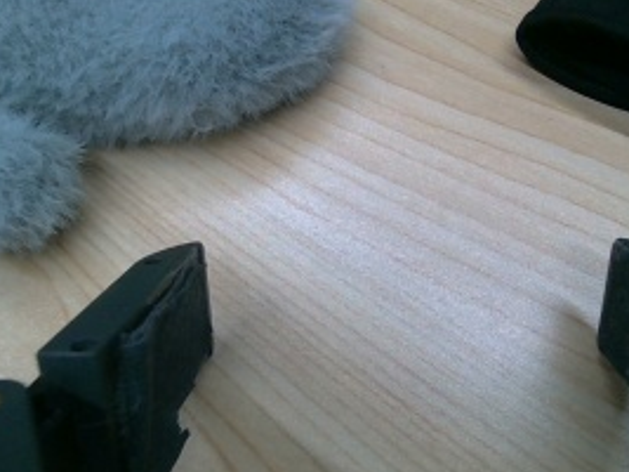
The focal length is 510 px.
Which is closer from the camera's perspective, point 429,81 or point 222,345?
point 222,345

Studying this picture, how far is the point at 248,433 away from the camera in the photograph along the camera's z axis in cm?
9.7

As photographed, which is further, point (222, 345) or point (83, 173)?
point (83, 173)

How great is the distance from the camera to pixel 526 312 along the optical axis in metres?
0.104

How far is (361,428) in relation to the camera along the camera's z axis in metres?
0.096

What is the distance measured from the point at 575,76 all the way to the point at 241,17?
0.286 feet

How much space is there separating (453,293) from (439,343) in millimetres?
12

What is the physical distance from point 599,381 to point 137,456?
84mm

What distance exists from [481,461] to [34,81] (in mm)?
120

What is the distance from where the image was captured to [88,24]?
11.5cm

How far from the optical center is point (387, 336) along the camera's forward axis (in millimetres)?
104

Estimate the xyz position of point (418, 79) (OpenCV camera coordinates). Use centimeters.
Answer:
(2.9, -4.3, 13.8)

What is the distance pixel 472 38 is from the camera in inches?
5.68

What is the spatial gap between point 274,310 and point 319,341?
1.2 cm

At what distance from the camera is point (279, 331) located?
10.6 cm

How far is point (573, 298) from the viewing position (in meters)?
0.105

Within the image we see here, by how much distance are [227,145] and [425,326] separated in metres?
0.066

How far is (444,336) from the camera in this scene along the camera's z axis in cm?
10.3

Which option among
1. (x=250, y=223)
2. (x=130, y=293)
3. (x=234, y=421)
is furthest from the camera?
(x=250, y=223)

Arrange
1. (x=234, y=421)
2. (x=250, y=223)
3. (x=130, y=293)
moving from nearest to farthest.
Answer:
(x=130, y=293) → (x=234, y=421) → (x=250, y=223)

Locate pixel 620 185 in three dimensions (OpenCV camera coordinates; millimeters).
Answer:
(74, -12, 117)

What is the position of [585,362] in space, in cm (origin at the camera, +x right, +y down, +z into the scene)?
(5.5, 2.5, 9.8)

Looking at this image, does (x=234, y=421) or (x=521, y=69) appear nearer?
(x=234, y=421)
